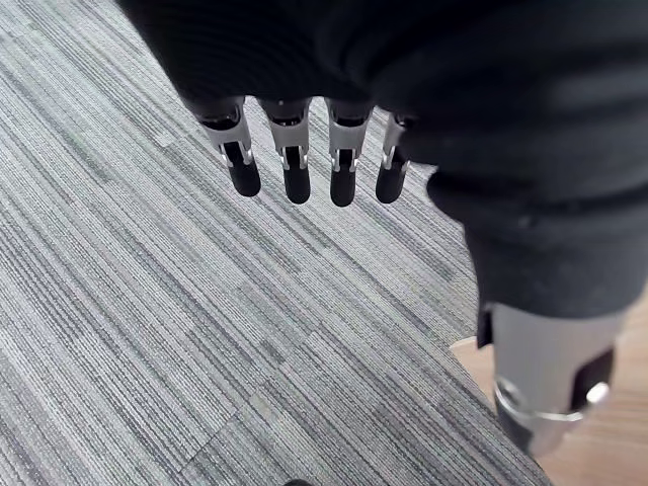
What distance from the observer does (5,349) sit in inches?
16.61

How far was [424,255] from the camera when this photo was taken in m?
0.605

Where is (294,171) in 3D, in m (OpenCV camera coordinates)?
(-0.020, -0.041, 0.155)

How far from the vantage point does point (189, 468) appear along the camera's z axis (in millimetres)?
407

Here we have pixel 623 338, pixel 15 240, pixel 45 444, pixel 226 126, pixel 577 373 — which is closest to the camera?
pixel 577 373

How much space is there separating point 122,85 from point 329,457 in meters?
0.816

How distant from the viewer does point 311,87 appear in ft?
0.216

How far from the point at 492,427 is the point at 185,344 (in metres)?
0.496

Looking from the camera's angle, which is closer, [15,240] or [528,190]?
[528,190]

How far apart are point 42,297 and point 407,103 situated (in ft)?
2.013

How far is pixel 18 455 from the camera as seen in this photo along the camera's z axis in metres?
0.377

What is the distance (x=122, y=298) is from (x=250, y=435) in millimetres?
286

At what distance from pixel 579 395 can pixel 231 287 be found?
1.616ft

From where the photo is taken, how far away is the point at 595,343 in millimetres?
67

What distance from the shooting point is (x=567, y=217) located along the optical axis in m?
0.044

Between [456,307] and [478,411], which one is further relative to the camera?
[456,307]

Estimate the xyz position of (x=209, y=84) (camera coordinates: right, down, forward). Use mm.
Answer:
(-25, -34, 62)

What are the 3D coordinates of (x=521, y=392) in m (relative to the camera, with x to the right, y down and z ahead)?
(0.051, 0.038, 0.083)

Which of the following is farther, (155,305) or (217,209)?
(217,209)

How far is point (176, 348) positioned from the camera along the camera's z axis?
0.463m

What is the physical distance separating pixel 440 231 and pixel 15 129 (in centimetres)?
84.5

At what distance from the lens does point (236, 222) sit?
569 millimetres

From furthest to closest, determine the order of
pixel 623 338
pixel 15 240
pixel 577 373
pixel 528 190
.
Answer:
1. pixel 15 240
2. pixel 623 338
3. pixel 577 373
4. pixel 528 190
